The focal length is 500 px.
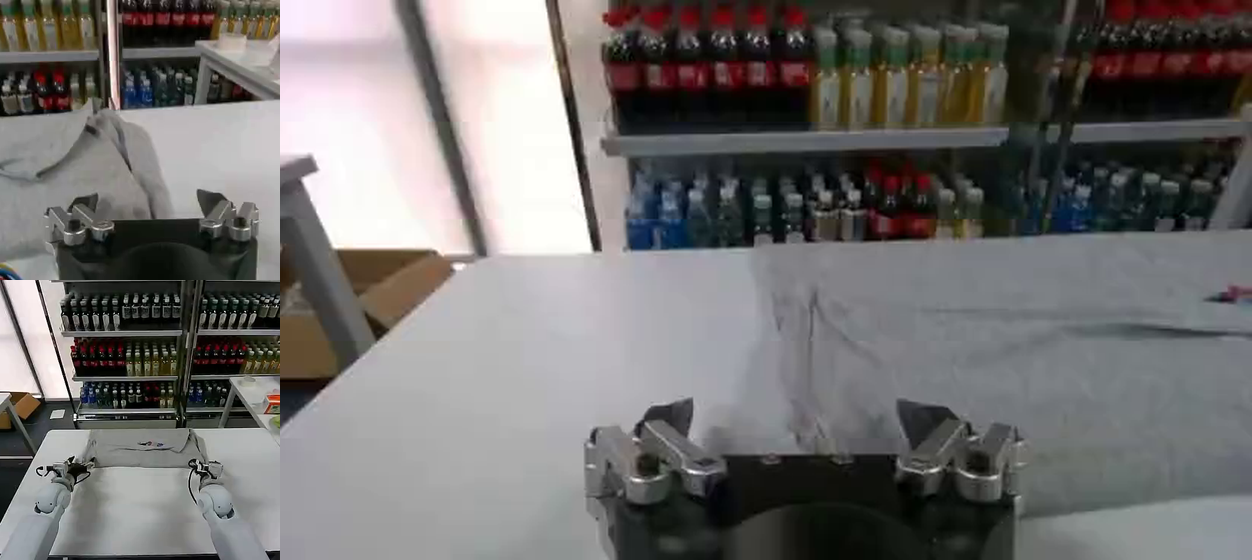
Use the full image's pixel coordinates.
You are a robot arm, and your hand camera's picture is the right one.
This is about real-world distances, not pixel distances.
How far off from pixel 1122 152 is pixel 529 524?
1.595 m

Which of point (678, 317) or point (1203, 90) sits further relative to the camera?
point (1203, 90)

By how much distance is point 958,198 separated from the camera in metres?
1.221

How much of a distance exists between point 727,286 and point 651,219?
2.840ft

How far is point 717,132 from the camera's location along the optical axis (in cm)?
106.2

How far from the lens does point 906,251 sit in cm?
39.1

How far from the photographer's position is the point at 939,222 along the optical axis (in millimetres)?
1196

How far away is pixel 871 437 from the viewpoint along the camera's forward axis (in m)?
0.225

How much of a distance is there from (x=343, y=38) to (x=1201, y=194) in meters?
2.418

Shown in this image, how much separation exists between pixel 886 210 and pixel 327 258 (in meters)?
1.056

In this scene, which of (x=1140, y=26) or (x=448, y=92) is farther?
(x=448, y=92)

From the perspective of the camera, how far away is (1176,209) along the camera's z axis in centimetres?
121.2

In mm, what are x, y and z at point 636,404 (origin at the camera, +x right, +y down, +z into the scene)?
(-65, 58, 246)

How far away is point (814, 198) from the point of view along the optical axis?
120.8 centimetres

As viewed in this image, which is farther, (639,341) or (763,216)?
(763,216)

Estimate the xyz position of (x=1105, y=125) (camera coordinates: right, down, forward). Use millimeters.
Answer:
(744, -353, 1094)

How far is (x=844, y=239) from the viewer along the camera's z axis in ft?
3.945
